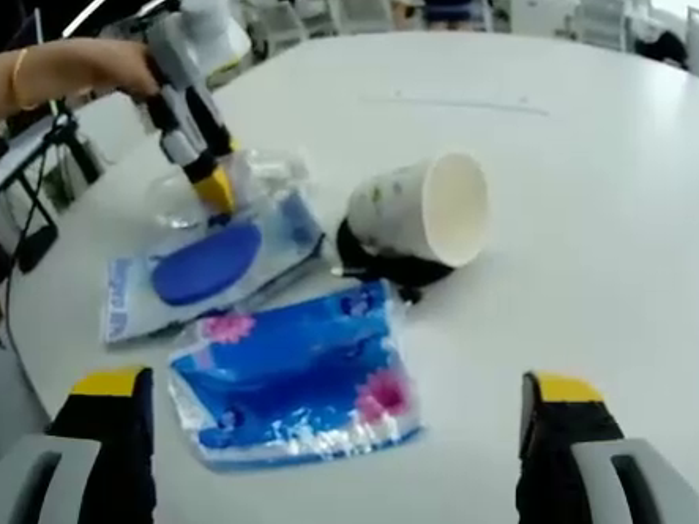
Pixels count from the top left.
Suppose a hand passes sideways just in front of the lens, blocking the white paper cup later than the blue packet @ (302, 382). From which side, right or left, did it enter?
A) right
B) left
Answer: B
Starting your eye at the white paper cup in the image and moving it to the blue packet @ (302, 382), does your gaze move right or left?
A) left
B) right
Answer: A
